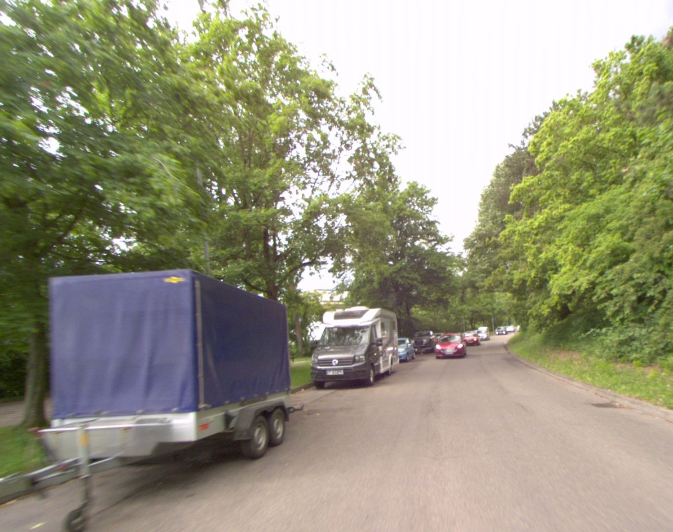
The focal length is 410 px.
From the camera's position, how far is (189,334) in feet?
15.6

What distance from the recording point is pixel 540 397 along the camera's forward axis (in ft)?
30.1

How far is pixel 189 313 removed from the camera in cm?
481

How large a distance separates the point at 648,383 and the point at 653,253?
10.8 feet

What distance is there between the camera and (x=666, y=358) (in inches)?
332

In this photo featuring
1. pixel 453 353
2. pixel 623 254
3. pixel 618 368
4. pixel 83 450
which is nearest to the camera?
pixel 83 450

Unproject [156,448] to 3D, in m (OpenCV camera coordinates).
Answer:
(-1.87, 1.93, 4.47)

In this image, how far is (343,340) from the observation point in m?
15.6

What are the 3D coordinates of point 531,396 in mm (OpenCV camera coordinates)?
(5056, 3319, 9575)

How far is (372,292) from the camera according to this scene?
107 ft

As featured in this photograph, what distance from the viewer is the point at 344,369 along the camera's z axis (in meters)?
13.0

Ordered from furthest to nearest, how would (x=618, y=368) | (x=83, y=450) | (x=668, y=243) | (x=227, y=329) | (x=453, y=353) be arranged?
(x=453, y=353), (x=618, y=368), (x=668, y=243), (x=227, y=329), (x=83, y=450)

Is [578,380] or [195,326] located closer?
[195,326]

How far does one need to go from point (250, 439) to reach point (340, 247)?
488 inches

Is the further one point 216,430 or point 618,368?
point 618,368

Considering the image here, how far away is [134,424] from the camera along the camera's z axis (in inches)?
180

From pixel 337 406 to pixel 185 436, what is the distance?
621 cm

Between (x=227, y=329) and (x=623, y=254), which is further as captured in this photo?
(x=623, y=254)

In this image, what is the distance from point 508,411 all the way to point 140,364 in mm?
6736

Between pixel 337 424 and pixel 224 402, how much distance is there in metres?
3.35

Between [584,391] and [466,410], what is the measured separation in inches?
146

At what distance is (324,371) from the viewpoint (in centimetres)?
1321

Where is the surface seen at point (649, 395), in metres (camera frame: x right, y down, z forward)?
(6.37, 2.55, 7.04)
